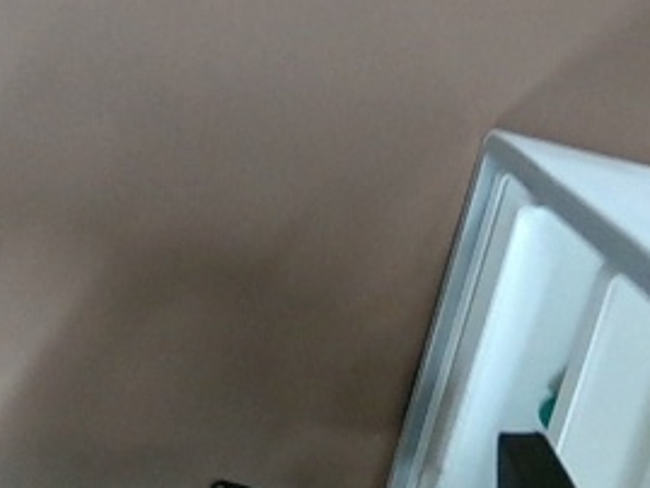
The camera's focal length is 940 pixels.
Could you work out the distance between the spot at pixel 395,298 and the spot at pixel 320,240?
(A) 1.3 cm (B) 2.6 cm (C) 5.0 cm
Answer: (C)
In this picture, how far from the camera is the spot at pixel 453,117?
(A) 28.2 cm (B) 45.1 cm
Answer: (B)
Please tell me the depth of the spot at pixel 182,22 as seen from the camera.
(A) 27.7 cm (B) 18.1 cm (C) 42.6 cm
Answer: (C)
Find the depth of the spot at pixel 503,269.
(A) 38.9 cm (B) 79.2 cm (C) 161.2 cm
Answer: (A)
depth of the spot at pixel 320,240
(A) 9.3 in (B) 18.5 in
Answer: (B)
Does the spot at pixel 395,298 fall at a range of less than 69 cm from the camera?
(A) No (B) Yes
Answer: (B)
